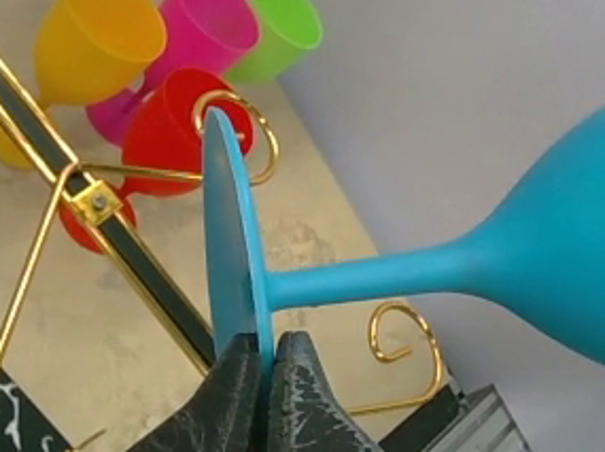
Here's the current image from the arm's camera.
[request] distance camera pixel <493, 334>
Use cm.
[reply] 95.4
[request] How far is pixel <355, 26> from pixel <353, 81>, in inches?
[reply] 2.5
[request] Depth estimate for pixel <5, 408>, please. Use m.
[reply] 0.567
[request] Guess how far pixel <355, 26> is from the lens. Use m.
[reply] 0.965
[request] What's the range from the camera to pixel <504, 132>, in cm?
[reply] 88.3
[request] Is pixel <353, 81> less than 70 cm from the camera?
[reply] Nope
